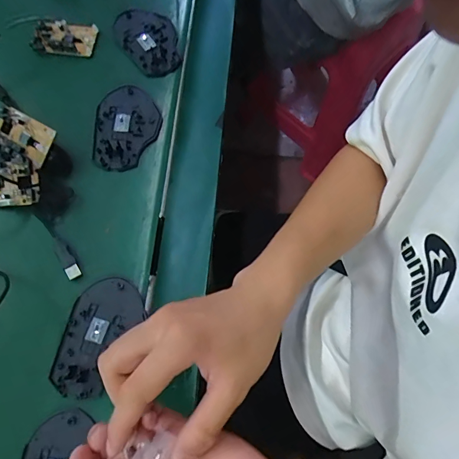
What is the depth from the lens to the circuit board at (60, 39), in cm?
46.8
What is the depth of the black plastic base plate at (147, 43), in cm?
46.0
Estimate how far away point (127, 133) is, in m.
0.418
